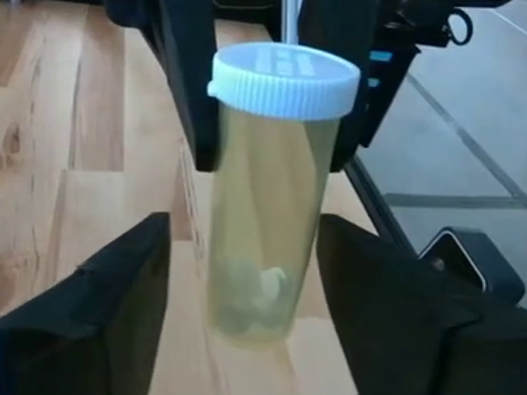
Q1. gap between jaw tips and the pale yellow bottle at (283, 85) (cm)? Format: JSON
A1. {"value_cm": 4.1}

